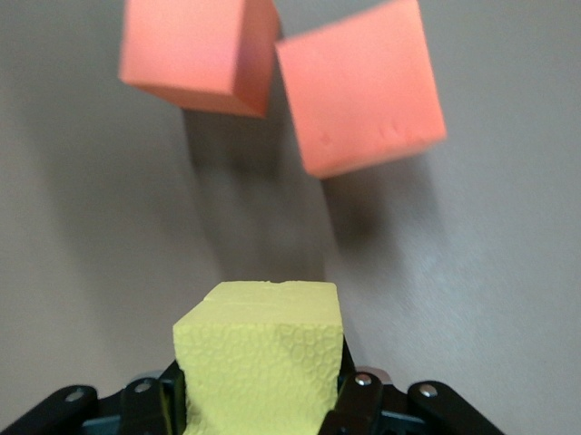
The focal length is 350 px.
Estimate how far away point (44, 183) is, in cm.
25.1
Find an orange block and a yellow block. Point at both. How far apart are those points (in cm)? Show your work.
Orange block: at (358, 76), depth ≈ 14.9 cm
Yellow block: at (259, 346), depth ≈ 12.0 cm
Difference in the image plane ≈ 11.2 cm
Depth difference = 14.9 − 12.0 = 2.9 cm
Distance = √(difference in the image plane² + depth difference²) = √(11.2² + 2.9²) = 11.6 cm
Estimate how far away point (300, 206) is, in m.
0.216
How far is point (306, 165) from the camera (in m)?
0.158
